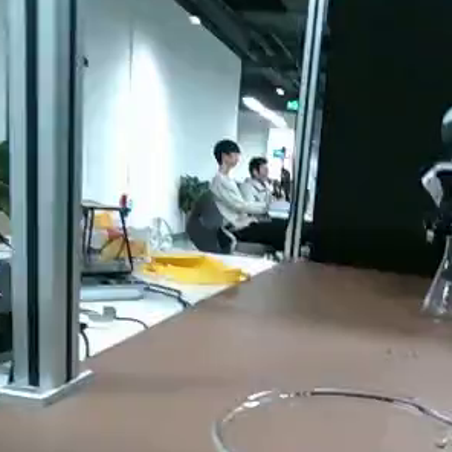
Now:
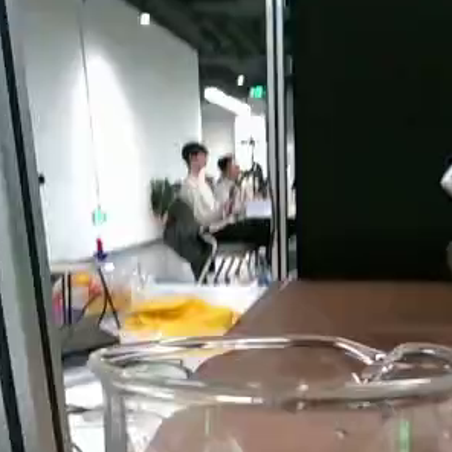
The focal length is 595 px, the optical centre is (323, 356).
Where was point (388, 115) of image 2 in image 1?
[413, 114]
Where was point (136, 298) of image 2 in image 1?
[151, 247]
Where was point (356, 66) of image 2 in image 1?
[388, 65]
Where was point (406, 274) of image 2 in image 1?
[413, 268]
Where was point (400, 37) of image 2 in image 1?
[433, 42]
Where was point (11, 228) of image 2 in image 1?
[57, 83]
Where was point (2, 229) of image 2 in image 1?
[49, 83]
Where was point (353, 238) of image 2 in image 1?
[366, 229]
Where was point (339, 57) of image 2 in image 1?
[373, 54]
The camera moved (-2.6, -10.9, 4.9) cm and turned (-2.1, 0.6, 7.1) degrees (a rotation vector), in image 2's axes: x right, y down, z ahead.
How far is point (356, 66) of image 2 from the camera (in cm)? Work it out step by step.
Same point in image 1: (388, 65)
Lens distortion: small
Without the rotation = (388, 65) rotated by (2.1, -0.6, -7.1) degrees = (344, 32)
Shift in y = 32 - 66 = -34 px
Pixels from centre = 32 - 356 = -324 px
Depth = (focal length * move down - pixels from centre * move ahead) / shift = (595 * (-10.9) - (-324) * 4.9) / (-34) = (-6485.5 - (-1587.6)) / (-34) = -4897.9 / (-34) = 144.1 cm
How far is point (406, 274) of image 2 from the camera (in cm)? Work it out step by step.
Same point in image 1: (413, 268)
Lens distortion: small
Without the rotation = (413, 268) rotated by (2.1, -0.6, -7.1) degrees = (394, 236)
Shift in y = 236 - 274 = -38 px
Pixels from centre = 236 - 356 = -120 px
Depth = (focal length * move down - pixels from centre * move ahead) / shift = (595 * (-10.9) - (-120) * 4.9) / (-38) = (-6485.5 - (-588)) / (-38) = -5897.5 / (-38) = 155.2 cm
